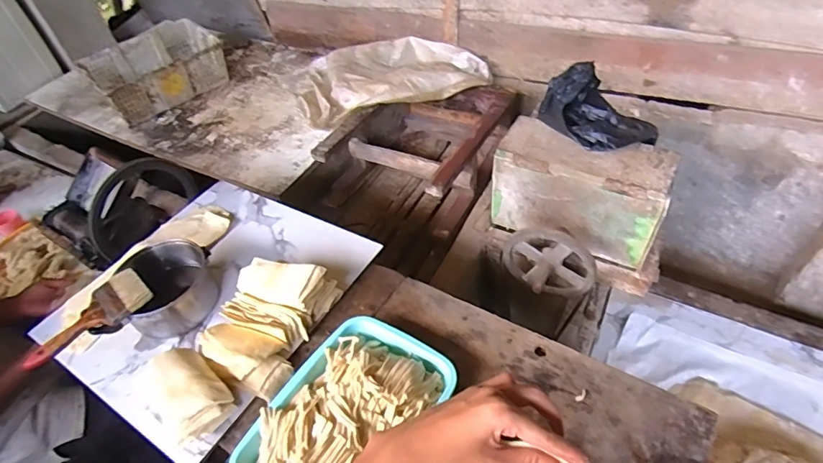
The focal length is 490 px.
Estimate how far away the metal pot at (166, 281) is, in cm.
87.9
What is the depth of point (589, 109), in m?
0.967
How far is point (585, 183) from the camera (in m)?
1.015
